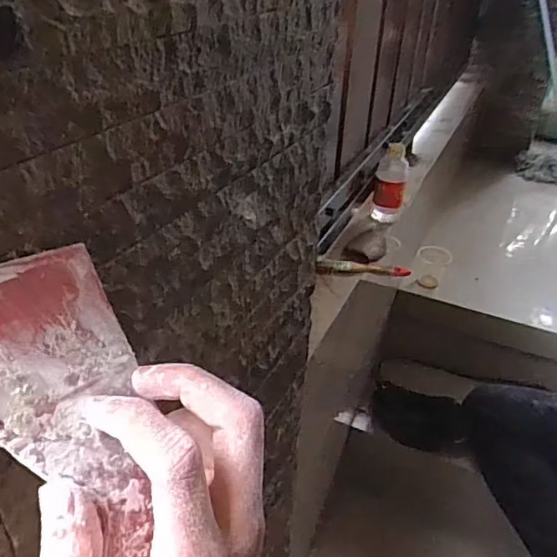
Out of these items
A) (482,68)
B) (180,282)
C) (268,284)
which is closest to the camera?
(180,282)

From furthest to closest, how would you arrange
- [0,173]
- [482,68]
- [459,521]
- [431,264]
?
[482,68], [431,264], [459,521], [0,173]

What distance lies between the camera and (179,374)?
0.214 m

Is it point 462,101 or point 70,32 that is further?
point 462,101

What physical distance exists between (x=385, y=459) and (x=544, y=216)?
4.309ft

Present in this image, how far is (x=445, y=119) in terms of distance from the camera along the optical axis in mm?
1839

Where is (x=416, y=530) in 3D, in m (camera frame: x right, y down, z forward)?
(0.336, 0.613, 1.313)

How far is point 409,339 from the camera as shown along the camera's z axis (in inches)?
55.11

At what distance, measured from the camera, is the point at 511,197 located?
7.228ft

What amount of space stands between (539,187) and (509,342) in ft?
3.586

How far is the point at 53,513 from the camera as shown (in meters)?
0.187

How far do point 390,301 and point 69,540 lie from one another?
4.180ft

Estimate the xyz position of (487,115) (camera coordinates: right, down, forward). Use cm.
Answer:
(76.2, -59.4, 197.4)

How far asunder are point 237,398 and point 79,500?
0.215 feet

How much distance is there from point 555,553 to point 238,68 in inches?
39.34

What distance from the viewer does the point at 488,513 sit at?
4.070 ft

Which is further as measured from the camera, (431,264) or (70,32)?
(431,264)

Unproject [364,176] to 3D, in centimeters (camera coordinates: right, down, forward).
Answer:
(16.4, -19.6, 103.3)

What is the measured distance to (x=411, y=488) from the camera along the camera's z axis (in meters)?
1.327

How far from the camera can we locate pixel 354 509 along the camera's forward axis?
1362mm

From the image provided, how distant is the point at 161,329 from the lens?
0.313 metres

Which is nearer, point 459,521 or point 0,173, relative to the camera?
point 0,173

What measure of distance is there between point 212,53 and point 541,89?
2.148 m
